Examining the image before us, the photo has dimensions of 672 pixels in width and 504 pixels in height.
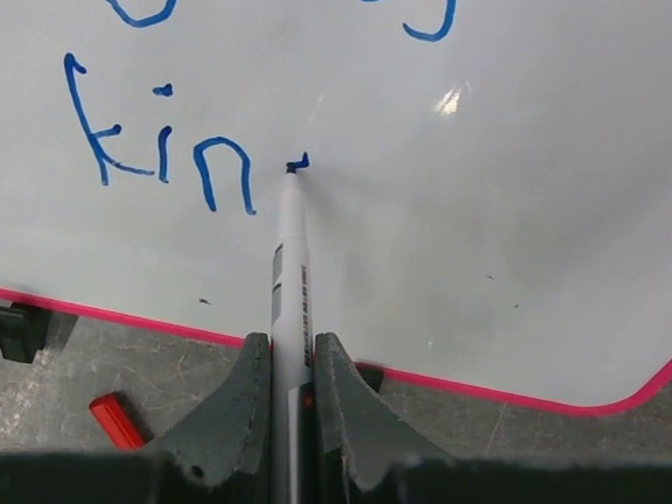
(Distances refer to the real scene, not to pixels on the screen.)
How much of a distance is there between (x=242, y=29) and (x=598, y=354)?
0.177 meters

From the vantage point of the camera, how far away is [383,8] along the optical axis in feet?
0.495

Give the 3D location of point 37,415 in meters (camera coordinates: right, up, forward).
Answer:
(-0.141, -0.078, 0.268)

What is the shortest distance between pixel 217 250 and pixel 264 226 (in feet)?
0.074

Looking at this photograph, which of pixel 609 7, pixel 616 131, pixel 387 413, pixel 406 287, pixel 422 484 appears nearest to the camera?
pixel 422 484

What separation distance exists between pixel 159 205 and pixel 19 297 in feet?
0.307

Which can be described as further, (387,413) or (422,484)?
(387,413)

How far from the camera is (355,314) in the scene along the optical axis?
0.232 metres

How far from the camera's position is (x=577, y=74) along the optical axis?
158 millimetres

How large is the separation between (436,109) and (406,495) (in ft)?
0.490

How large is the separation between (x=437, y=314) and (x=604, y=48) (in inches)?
4.29

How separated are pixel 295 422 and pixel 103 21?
0.128 metres

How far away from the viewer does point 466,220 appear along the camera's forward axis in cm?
19.5

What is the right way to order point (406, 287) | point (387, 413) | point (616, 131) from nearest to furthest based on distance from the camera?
1. point (387, 413)
2. point (616, 131)
3. point (406, 287)

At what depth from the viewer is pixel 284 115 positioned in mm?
175

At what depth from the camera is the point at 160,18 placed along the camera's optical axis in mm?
158

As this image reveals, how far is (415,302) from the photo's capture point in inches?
8.80

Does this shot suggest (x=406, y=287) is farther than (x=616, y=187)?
Yes

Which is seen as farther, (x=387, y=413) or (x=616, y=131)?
(x=616, y=131)

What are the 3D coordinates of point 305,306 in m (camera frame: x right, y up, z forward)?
(-0.008, -0.014, 0.145)

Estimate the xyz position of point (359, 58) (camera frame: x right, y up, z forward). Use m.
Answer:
(0.006, 0.052, 0.160)

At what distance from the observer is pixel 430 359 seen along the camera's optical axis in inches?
9.69

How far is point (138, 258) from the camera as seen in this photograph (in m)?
0.223
